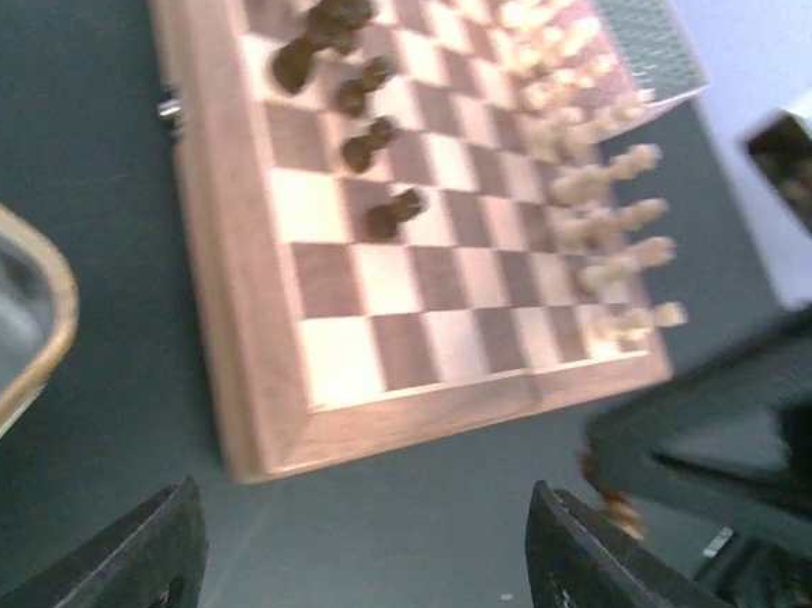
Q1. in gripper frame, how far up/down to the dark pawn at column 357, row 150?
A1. You'd move 3.8 cm up.

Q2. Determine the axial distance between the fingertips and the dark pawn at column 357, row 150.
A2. Around 16.4 cm forward.

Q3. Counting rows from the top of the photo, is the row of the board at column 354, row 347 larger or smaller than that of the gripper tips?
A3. The row number is smaller for the board at column 354, row 347.

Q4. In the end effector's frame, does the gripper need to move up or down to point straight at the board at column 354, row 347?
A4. Move the gripper down.

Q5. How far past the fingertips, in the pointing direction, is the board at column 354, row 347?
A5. 11.3 cm forward.

